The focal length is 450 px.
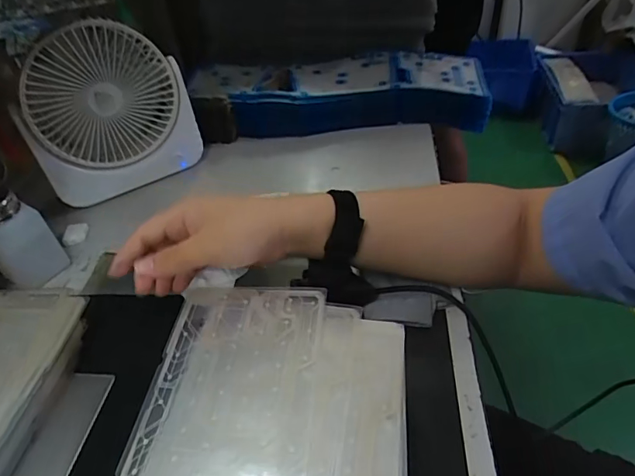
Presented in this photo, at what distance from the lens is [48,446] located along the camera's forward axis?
0.347 metres

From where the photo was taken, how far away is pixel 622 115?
2026 mm

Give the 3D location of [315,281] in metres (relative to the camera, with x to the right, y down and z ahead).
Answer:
(-0.002, 0.039, 0.416)

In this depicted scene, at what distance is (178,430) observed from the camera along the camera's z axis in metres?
0.306

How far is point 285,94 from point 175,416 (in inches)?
18.82

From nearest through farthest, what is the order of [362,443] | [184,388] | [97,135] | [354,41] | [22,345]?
[362,443] → [184,388] → [22,345] → [97,135] → [354,41]

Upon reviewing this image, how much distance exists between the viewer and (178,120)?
58.6cm

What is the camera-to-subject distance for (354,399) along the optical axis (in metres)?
0.315

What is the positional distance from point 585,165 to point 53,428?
8.724 ft

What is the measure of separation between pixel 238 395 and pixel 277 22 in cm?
67.3

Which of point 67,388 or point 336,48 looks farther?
point 336,48

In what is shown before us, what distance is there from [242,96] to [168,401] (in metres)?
0.469

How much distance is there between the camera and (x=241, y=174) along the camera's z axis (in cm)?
62.9

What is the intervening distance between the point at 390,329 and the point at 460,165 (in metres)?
1.404

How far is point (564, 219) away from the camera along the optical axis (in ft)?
1.206

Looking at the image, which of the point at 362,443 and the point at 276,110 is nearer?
the point at 362,443

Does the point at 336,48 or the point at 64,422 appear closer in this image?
the point at 64,422

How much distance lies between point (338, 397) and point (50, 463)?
0.223m

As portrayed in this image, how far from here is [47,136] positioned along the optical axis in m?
0.537

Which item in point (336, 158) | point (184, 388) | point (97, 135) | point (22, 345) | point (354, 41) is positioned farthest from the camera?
point (354, 41)

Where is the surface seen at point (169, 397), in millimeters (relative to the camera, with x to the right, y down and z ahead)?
(-106, 114, 325)

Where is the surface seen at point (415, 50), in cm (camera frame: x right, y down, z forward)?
(16.3, -31.0, 75.2)

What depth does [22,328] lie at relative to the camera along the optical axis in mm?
377
